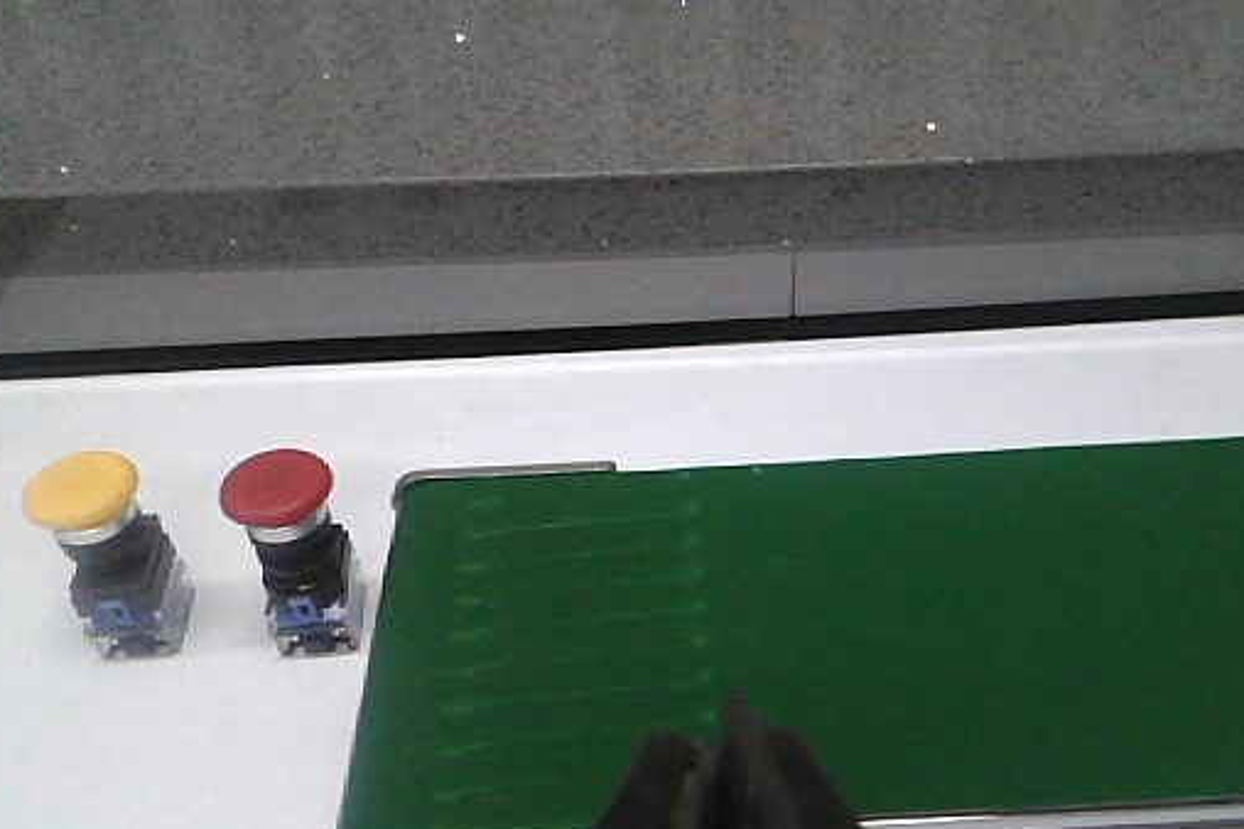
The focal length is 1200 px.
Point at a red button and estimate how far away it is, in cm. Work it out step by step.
Location: (276, 489)
Edges: (222, 488), (330, 488)
Size in the image = 330 - 222 = 108 px
True size ~ 3.7 cm
Depth = focal length * true size / size in the image = 1200 * 3.7 / 108 = 41.1 cm
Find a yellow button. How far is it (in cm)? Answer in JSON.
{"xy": [79, 491], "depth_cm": 42.1}
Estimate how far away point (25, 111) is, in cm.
58.0
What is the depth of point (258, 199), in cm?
53.2
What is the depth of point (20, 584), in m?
0.493
